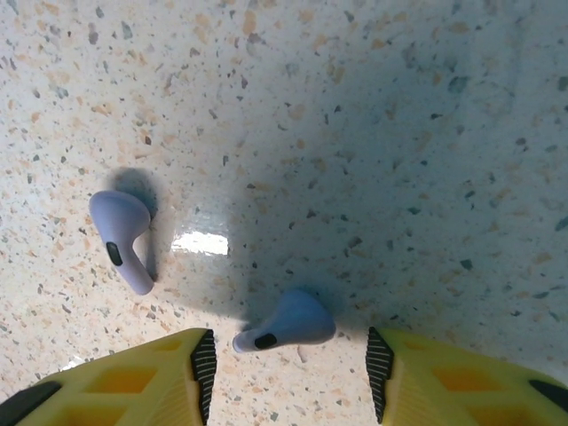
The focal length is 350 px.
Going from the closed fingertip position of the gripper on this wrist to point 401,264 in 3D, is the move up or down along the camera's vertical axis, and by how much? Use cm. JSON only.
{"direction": "up", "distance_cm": 2.3}

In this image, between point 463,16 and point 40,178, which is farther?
point 40,178

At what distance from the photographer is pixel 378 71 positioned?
0.070 m

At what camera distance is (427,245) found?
8.1 cm

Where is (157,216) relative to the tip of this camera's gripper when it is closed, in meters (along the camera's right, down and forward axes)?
(-0.037, -0.035, 0.005)

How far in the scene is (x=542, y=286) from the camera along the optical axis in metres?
0.077

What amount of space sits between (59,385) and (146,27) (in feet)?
0.251

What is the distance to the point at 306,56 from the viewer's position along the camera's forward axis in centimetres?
7.3

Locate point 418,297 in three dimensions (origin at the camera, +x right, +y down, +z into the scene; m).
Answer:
(0.033, 0.020, 0.086)

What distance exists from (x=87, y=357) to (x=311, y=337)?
9.4cm

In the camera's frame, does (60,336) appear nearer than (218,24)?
No

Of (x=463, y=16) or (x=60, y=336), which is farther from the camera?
(x=60, y=336)

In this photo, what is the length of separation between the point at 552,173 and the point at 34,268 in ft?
0.500

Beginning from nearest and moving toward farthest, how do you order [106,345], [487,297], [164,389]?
1. [164,389]
2. [487,297]
3. [106,345]

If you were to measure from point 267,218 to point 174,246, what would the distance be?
0.100 feet

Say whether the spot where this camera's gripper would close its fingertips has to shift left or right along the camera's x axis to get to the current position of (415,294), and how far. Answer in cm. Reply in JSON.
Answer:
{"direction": "right", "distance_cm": 3.1}

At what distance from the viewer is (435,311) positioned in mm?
86

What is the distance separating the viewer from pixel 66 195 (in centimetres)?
10.4

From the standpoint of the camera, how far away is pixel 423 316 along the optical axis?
87 mm

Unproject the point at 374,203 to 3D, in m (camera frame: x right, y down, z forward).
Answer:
(0.021, -0.003, 0.080)

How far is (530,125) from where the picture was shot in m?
0.067

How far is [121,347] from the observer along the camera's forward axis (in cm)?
12.3

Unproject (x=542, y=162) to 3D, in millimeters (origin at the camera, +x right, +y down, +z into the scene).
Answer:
(51, -11, 68)

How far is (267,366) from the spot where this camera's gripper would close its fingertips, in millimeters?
20

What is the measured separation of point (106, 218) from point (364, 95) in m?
0.070

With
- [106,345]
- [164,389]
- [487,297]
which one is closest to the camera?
[164,389]

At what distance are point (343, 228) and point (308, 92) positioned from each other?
0.032 metres
